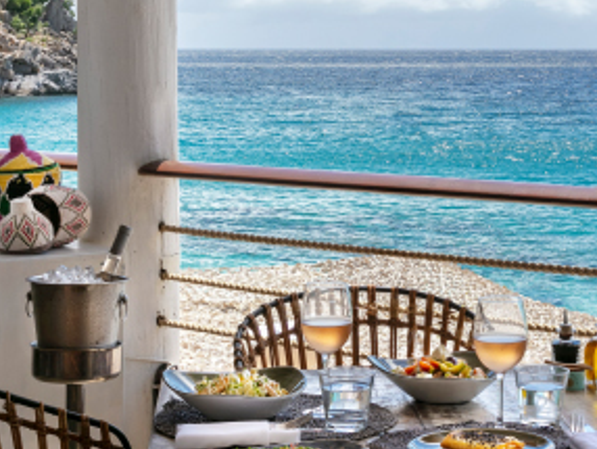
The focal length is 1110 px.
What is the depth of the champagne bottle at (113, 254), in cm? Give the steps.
Edges: (127, 225), (108, 279)
Physical size ≈ 11.6 cm
Size in the image = sqrt((127 - 108)^2 + (279 - 225)^2) = 57 px
Distance from the camera = focal length * physical size / size in the image = 1110 * 11.6 / 57 = 225.9 cm
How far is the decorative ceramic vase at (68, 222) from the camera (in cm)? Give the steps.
Edges: (43, 184), (68, 243)
Physical size ≈ 18.7 cm
Size in the image = sqrt((68 - 43)^2 + (243 - 184)^2) = 64 px
Distance from the camera = focal length * physical size / size in the image = 1110 * 18.7 / 64 = 324.3 cm
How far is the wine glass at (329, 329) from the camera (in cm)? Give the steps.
Edges: (325, 281), (325, 367)
Physical size ≈ 13.9 cm
Size in the image = 367 - 281 = 86 px
Distance from the camera = focal length * physical size / size in the image = 1110 * 13.9 / 86 = 179.4 cm
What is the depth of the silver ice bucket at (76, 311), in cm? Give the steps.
Edges: (27, 302), (126, 302)
Physical size ≈ 20.0 cm
Size in the image = 126 - 27 = 99 px
Distance from the camera = focal length * physical size / size in the image = 1110 * 20.0 / 99 = 224.2 cm
